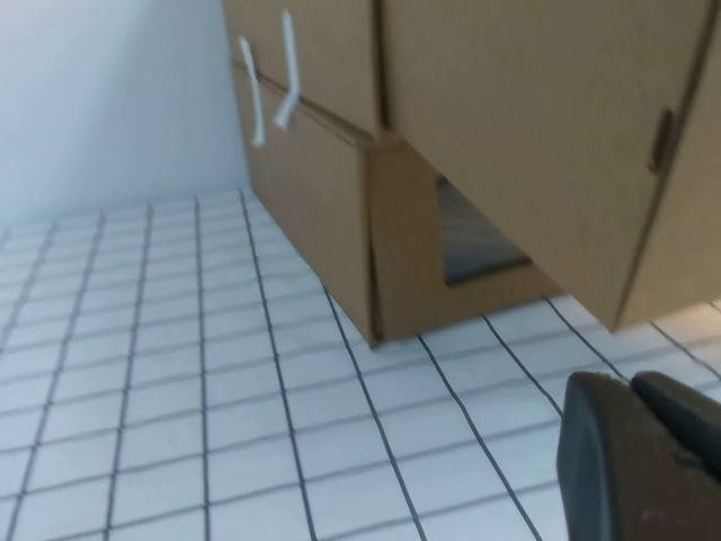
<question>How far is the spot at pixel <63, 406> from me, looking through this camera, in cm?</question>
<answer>41.2 centimeters.</answer>
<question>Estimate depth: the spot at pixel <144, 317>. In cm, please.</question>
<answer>The depth is 49.6 centimeters.</answer>
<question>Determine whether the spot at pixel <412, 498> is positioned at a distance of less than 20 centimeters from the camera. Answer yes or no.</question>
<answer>No.</answer>
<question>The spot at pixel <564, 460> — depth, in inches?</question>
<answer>The depth is 4.5 inches.</answer>
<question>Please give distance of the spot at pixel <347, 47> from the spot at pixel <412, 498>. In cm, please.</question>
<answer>I'd say 22.5 centimeters.</answer>
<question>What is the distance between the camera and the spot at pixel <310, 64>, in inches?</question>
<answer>Estimated at 16.0 inches.</answer>
